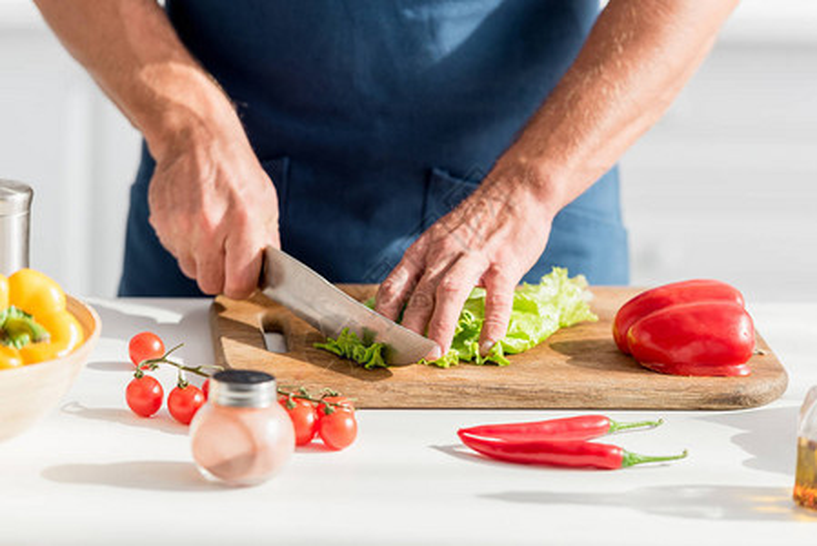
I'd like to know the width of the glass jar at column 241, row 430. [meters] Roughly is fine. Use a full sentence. The width of the glass jar at column 241, row 430 is 0.05 meters.
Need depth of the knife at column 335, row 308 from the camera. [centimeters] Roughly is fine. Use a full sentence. Looking through the camera, the knife at column 335, row 308 is about 127 centimeters away.
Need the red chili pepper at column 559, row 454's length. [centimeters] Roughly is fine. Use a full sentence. From one end to the other, the red chili pepper at column 559, row 454 is roughly 12 centimeters.
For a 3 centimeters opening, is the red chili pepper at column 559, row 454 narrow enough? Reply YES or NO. YES.
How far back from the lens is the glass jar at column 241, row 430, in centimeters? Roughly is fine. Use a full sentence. The distance from the camera to the glass jar at column 241, row 430 is 104 centimeters.
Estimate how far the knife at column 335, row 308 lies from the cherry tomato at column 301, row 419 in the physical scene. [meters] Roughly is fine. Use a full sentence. Between the cherry tomato at column 301, row 419 and the knife at column 335, row 308, the distance is 0.17 meters.
